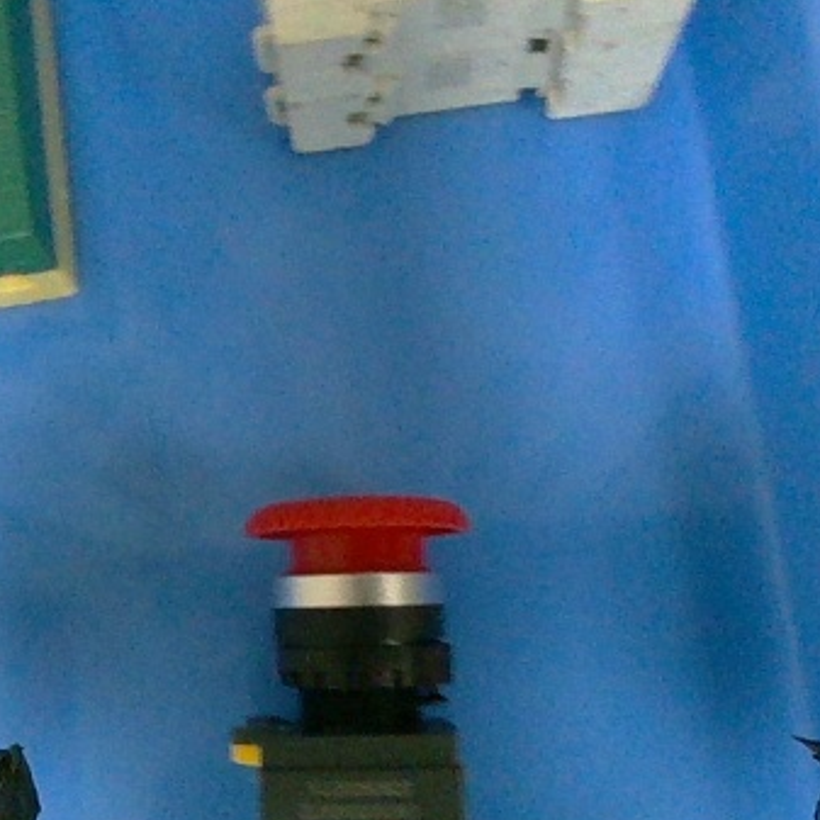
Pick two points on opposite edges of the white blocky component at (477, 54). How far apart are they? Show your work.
Real size ≈ 7.7 cm
Endpoints: (256, 54), (670, 54)
Size in pixels = 670 − 256 = 414 px
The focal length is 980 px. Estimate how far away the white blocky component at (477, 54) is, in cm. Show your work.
Depth = focal length × real size / size in pixels = 980 × 7.7 / 414 = 18.2 cm
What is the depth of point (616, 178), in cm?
19.3
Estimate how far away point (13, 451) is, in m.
0.191
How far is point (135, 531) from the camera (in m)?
0.188
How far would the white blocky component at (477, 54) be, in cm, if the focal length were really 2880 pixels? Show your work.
Depth = focal length × real size / size in pixels = 2880 × 7.7 / 414 = 53.6 cm
